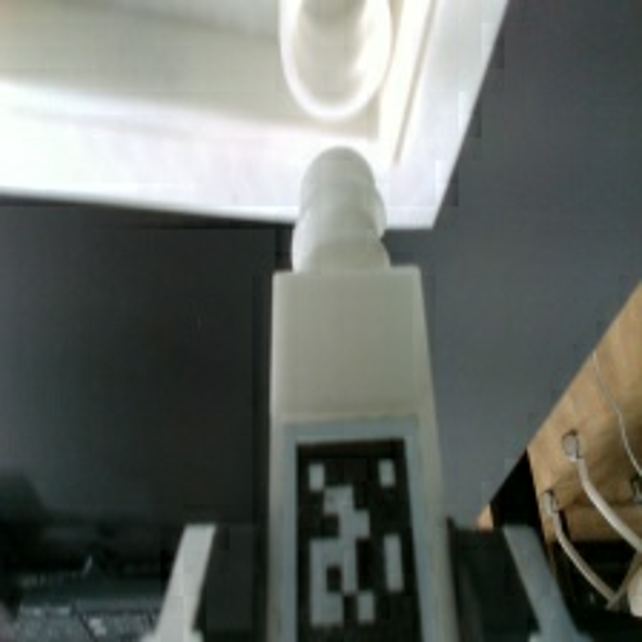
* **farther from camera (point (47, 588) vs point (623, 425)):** point (623, 425)
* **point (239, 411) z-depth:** 29.2 centimetres
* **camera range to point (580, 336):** 27.8 centimetres
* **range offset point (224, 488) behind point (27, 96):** 20.6 centimetres
